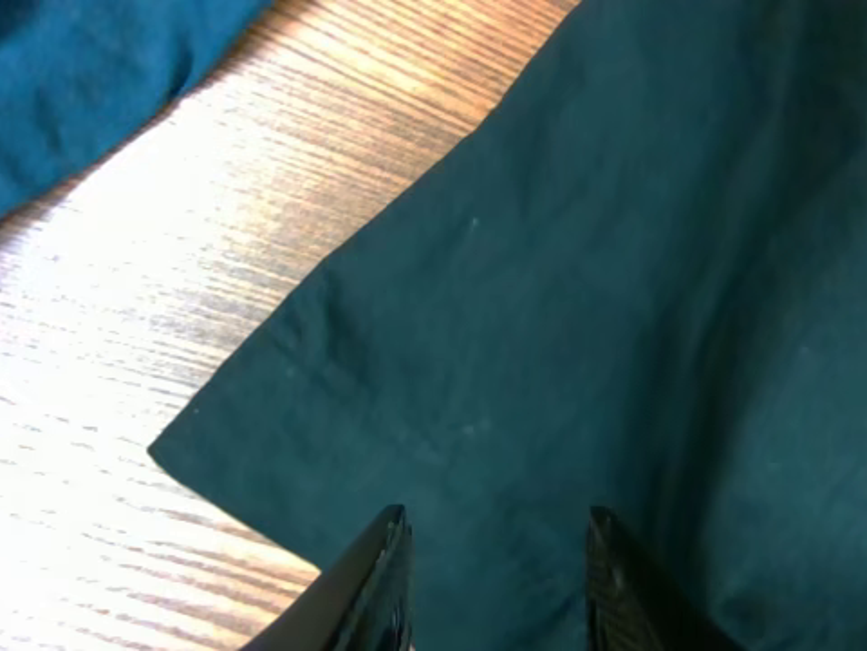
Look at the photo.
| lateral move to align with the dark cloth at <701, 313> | Right: 70 millimeters. |
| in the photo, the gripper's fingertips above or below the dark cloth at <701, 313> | Below. |
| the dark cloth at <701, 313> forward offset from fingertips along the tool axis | 116 millimeters. |
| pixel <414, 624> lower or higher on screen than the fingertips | Lower. |
